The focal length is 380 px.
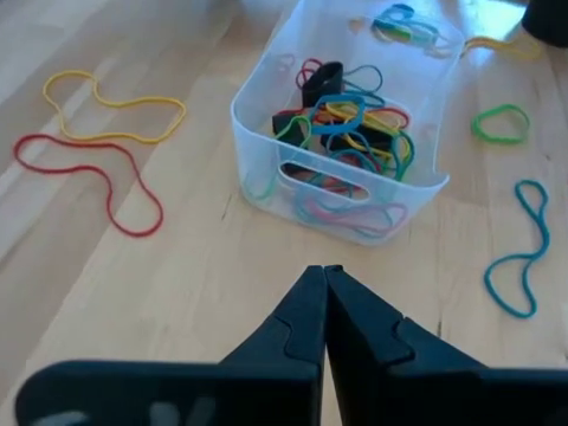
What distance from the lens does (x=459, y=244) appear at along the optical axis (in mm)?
299

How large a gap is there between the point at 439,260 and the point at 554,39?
39.4 cm

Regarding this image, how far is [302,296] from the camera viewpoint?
0.274 feet

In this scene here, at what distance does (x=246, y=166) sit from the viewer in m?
0.26

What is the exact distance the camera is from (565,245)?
31.2 centimetres

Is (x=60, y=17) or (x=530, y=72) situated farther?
(x=530, y=72)

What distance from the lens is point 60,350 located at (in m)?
0.22

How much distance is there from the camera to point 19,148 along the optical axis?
0.29 metres

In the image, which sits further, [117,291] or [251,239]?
[251,239]

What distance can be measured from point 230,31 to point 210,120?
0.14m

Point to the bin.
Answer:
(249, 130)

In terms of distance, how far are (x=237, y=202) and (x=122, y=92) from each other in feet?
0.52

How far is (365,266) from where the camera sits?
0.28 meters

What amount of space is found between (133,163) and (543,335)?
32.4cm

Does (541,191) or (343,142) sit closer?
(343,142)

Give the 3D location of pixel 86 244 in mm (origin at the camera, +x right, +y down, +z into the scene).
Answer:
(-134, 21, 256)

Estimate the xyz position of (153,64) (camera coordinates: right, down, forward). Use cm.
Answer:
(-12.8, -14.5, 37.1)

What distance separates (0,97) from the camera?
32.0 cm
